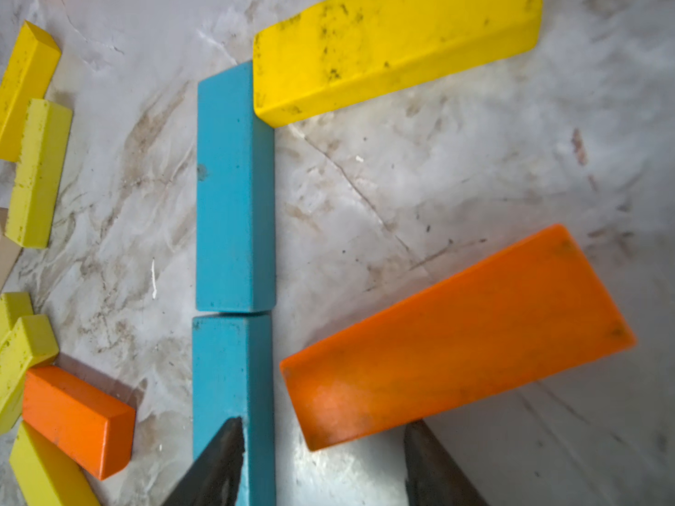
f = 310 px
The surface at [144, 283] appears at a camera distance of 6.2 inches.
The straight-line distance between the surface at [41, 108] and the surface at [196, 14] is 4.9 inches.
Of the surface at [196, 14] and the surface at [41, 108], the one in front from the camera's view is the surface at [196, 14].
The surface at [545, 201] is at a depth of 3.4 inches.
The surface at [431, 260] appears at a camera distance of 3.9 inches.
